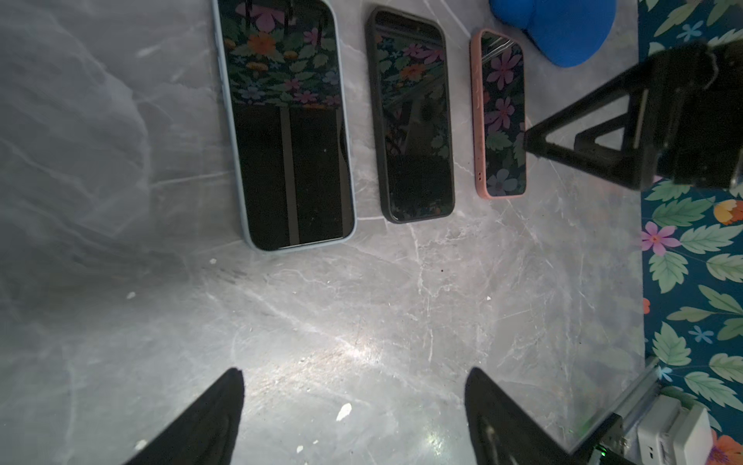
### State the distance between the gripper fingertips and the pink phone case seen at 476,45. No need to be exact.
about 29 centimetres

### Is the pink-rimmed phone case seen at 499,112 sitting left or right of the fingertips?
right

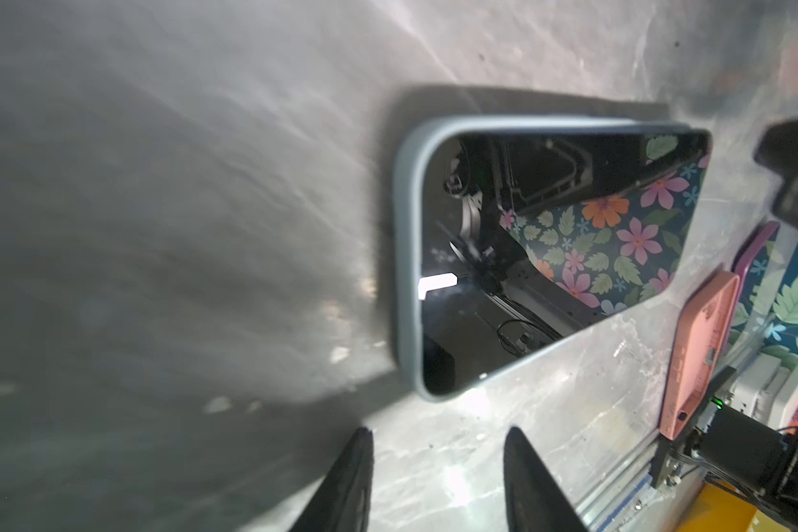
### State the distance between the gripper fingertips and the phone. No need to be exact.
about 8 centimetres

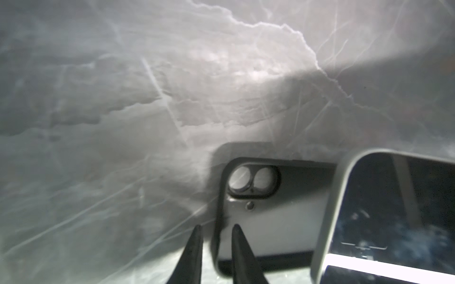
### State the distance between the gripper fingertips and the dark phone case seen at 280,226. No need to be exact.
about 6 centimetres

